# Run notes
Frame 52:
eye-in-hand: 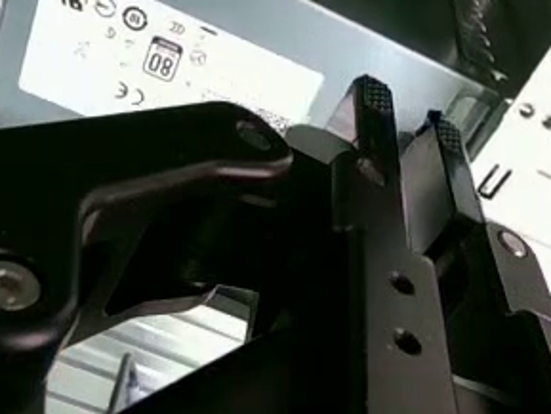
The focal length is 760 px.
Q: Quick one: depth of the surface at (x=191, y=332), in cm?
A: That's 49.6 cm.
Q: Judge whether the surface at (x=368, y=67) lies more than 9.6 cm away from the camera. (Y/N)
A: Y
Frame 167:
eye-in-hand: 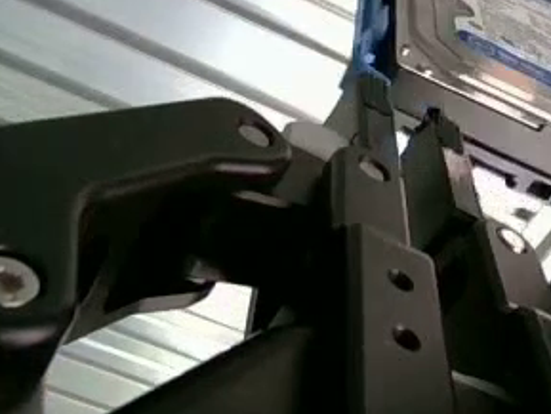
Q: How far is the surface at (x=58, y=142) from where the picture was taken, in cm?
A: I'd estimate 9.1 cm.
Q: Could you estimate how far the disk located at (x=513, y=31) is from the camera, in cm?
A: 25.3 cm, roughly.
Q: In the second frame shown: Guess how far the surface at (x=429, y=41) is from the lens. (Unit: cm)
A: Looks like 21.7 cm.
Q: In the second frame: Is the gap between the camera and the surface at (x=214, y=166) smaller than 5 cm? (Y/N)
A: N
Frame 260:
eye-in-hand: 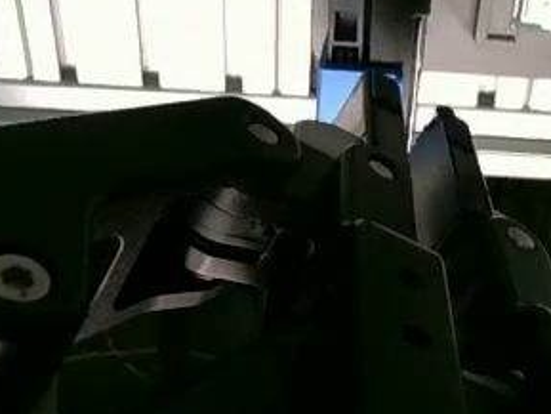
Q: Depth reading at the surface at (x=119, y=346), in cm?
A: I'd say 153.5 cm.
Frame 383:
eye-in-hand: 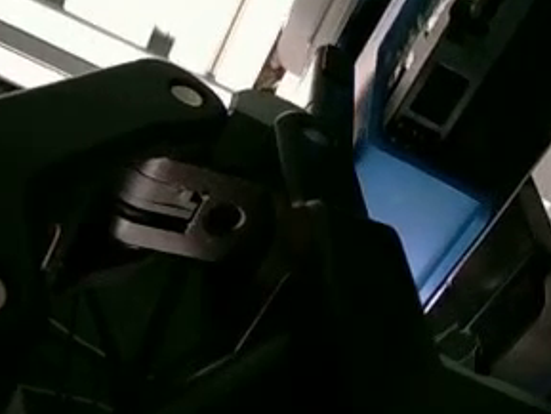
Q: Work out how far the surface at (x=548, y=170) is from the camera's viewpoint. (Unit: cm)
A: It's about 26.6 cm away.
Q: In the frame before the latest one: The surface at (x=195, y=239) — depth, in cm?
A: Looks like 11.0 cm.
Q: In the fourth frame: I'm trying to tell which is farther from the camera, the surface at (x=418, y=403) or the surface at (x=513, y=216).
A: That's the surface at (x=513, y=216).
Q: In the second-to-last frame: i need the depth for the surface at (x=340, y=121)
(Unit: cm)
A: Around 15.9 cm.
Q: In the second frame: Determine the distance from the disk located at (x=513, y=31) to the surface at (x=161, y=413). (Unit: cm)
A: Best guess: 21.9 cm.
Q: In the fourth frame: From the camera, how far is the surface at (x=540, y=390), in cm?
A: I'd say 10.2 cm.
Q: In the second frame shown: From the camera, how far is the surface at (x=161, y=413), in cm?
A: Somewhere near 7.2 cm.
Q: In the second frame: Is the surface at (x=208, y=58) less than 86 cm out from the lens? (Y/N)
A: Y
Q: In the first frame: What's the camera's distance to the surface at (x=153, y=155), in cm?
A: 9.8 cm from the camera.
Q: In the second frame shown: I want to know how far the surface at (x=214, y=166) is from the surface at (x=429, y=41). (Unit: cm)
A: Around 13.2 cm.
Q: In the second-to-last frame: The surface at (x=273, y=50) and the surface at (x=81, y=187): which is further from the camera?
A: It would be the surface at (x=273, y=50).
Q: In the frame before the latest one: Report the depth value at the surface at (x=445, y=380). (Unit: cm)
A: Maybe 7.9 cm.
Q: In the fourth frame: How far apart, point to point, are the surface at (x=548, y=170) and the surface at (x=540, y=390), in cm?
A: It's about 18.0 cm.
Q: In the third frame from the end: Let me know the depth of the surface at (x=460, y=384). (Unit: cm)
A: It's roughly 9.0 cm from the lens.
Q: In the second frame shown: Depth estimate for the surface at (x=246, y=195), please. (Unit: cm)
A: I'd estimate 11.0 cm.
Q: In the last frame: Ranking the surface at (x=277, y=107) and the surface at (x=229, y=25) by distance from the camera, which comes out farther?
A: The surface at (x=229, y=25) sits farther back.
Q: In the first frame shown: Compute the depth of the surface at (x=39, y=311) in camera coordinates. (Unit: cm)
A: Its depth is about 7.1 cm.
